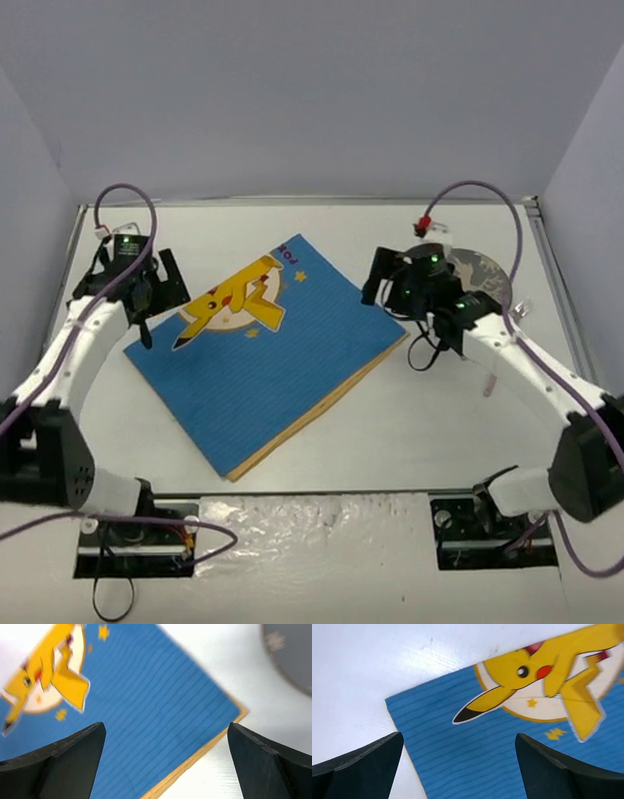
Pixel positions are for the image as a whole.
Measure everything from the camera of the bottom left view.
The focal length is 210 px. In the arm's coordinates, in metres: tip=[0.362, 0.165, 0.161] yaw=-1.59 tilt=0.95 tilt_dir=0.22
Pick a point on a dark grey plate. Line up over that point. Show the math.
Dark grey plate: pixel (305, 641)
Where the gripper would land: (201, 718)
Gap right in the image: about 0.135 m
Gap up in the image: about 0.098 m
Image right, in the arm's axes = (cos(yaw), sin(yaw)) = (cos(-1.59), sin(-1.59)) = (-0.019, -1.000)
Image up, in the arm's axes = (-sin(yaw), cos(yaw)) = (1.000, -0.019)
Move = gap right * image right + gap up * image up = 0.135 * (-0.019, -1.000) + 0.098 * (1.000, -0.019) = (0.095, -0.137) m
Goal = tip + move = (0.362, 0.165) + (0.095, -0.137) = (0.457, 0.028) m
Length of the move = sqrt(0.095^2 + (-0.137)^2) = 0.167 m
Lined up before the move (within 0.02 m)? 0.167 >= 0.02, so no
